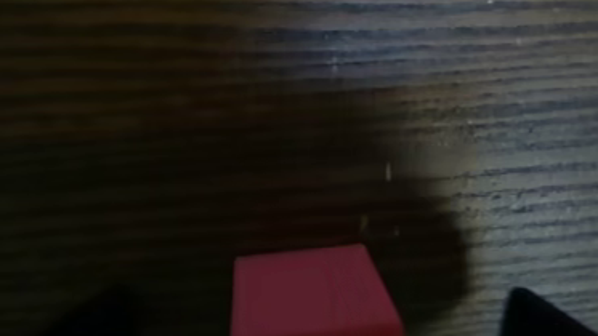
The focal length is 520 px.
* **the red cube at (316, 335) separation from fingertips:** 2 centimetres
